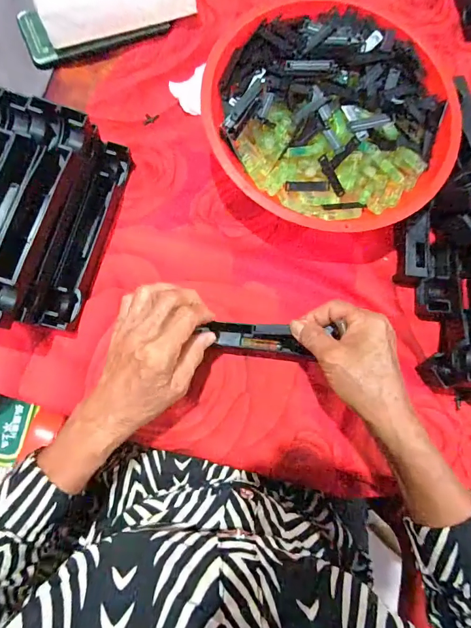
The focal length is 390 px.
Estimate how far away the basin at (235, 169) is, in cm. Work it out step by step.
Opposite edges: (201, 114), (462, 114)
True size ≈ 26.8 cm
Size in pixels = 462 - 201 = 261 px
Depth = focal length × true size / size in pixels = 390 × 26.8 / 261 = 40.0 cm
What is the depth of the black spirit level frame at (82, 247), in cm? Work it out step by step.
Opposite edges: (114, 143), (47, 326)
True size ≈ 19.5 cm
Size in pixels = √((114 - 47)² + (326 - 143)²) = 195 px
Depth = focal length × true size / size in pixels = 390 × 19.5 / 195 = 39.0 cm
